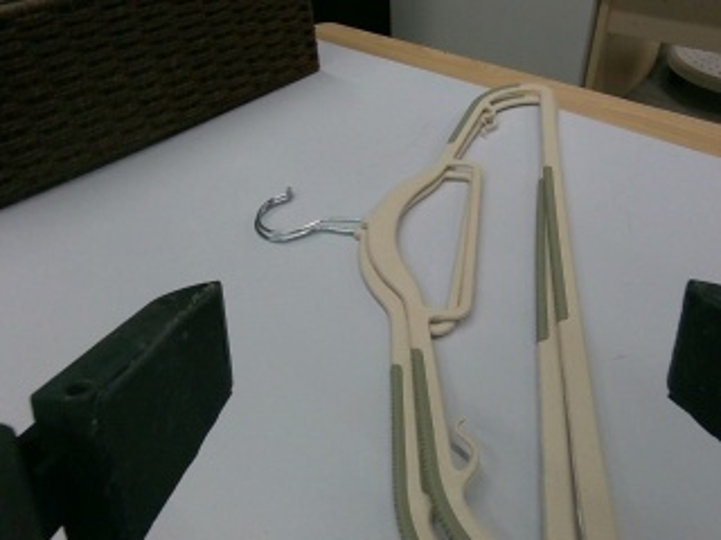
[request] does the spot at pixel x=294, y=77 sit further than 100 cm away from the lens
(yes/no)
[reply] no
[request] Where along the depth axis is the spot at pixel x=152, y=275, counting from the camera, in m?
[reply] 0.327 m
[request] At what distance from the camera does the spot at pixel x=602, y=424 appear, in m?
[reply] 0.215 m
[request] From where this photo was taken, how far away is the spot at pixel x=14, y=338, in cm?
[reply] 30.1 cm
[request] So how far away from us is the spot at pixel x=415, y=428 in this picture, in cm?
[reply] 22.4 cm
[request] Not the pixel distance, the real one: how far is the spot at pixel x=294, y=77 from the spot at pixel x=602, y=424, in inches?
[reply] 17.5 in
